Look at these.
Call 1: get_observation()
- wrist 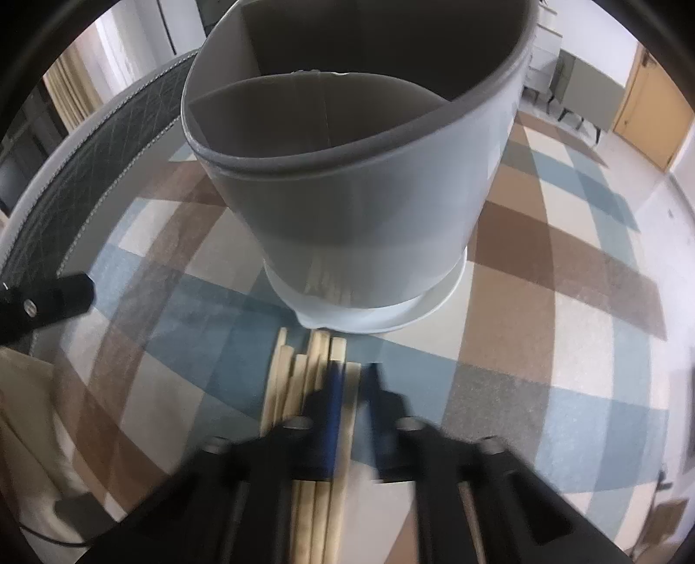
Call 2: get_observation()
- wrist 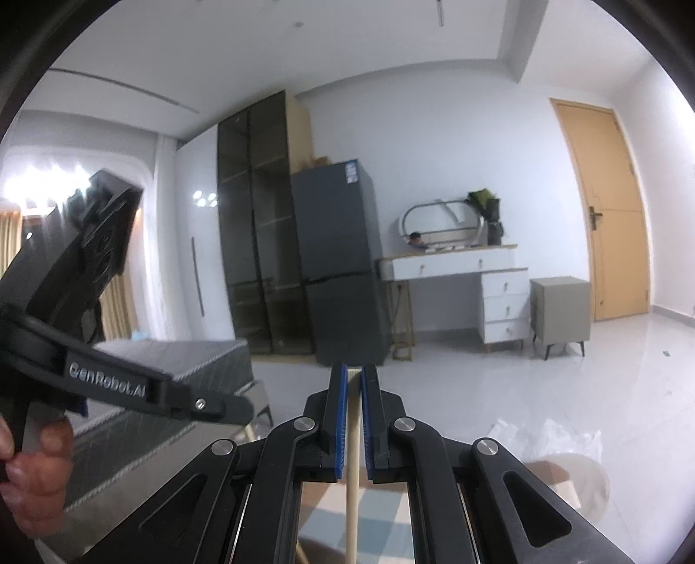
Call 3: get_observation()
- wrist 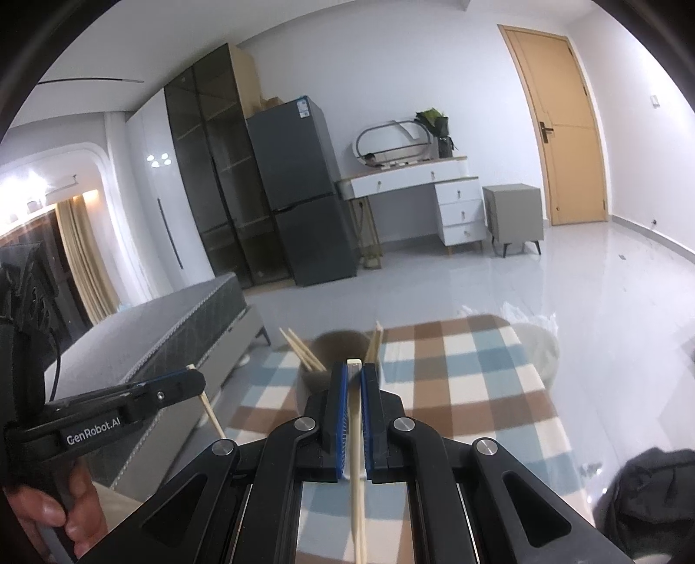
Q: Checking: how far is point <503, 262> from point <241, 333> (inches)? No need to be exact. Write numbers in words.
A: Sixty-five inches.
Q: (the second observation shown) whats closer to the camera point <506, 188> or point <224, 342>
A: Point <224, 342>.
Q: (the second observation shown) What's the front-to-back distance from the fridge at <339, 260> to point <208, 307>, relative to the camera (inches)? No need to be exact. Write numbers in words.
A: Twenty-one inches.
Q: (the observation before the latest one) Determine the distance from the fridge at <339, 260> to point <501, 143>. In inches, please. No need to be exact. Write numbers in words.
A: Sixty-seven inches.
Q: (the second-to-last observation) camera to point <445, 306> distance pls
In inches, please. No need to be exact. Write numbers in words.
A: Eighty-three inches.
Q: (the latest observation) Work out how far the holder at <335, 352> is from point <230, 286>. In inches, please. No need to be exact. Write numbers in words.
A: Forty inches.
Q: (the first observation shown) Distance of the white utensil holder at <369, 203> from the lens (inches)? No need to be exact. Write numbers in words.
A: Two inches.
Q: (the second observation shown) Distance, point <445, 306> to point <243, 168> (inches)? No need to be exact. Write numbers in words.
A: Eighty-one inches.
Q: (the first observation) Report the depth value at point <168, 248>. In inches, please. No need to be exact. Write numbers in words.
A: Seven inches.
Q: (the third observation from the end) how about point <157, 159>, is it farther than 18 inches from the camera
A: No.
